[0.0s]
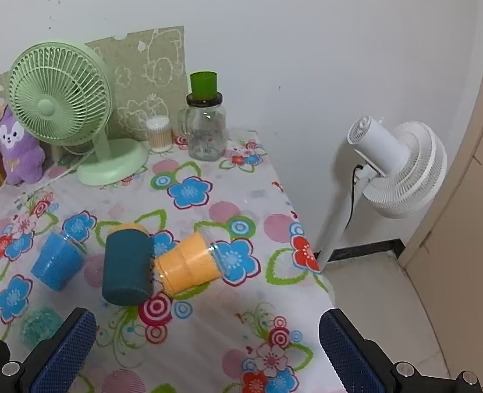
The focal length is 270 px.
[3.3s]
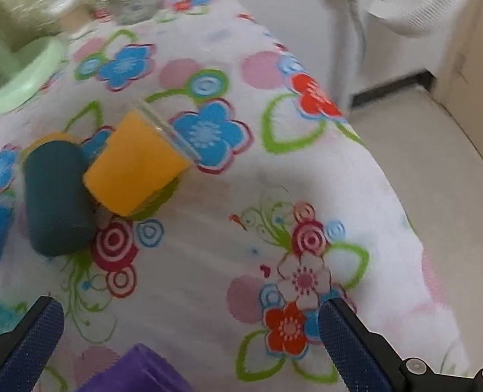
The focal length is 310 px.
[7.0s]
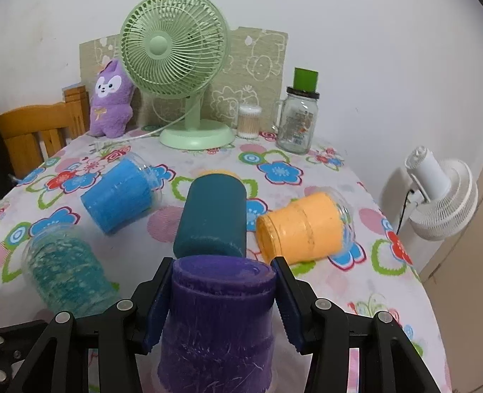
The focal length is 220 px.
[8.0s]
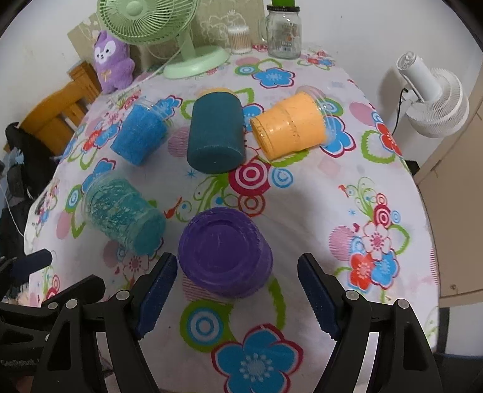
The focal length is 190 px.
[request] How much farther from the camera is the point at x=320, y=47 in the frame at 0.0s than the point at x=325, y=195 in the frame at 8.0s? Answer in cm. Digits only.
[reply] 39
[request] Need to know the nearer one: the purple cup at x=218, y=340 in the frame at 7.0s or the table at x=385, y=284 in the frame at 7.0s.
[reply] purple cup
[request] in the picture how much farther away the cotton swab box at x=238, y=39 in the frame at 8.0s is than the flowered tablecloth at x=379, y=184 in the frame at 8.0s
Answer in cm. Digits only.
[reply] 17
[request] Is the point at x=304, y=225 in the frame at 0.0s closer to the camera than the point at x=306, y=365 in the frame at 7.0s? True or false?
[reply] False.
